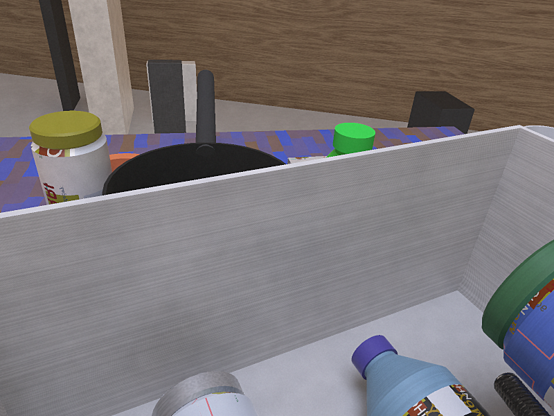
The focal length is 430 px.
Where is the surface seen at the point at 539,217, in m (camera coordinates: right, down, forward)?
(0.199, 0.007, 0.323)

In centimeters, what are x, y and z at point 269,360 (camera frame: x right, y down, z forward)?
(-0.6, 11.9, 33.3)

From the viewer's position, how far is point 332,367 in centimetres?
33.1

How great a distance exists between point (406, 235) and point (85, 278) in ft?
0.748

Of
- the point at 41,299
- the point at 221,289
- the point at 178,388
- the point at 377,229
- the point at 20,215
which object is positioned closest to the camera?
the point at 20,215

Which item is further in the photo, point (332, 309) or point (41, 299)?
point (332, 309)

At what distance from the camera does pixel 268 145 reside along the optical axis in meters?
0.678

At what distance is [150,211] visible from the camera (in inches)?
8.69

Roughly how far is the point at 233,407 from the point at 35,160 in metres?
0.289

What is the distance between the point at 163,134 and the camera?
2.257 ft

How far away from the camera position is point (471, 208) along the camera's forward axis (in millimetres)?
351

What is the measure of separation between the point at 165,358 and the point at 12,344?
9.1 cm

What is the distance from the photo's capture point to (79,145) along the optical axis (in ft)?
1.240

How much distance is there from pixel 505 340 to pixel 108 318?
215mm

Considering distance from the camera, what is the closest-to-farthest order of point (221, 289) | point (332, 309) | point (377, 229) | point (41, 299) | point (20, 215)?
point (20, 215), point (41, 299), point (221, 289), point (377, 229), point (332, 309)

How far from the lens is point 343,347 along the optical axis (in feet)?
1.141

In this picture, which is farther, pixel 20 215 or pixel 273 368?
pixel 273 368

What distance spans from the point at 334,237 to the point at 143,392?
168 mm

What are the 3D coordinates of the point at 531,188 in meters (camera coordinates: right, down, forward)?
(0.193, -0.014, 0.325)

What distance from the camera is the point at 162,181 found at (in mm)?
444

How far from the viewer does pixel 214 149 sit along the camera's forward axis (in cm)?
44.7

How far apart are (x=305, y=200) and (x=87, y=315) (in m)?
0.141

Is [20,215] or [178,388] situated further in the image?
[178,388]
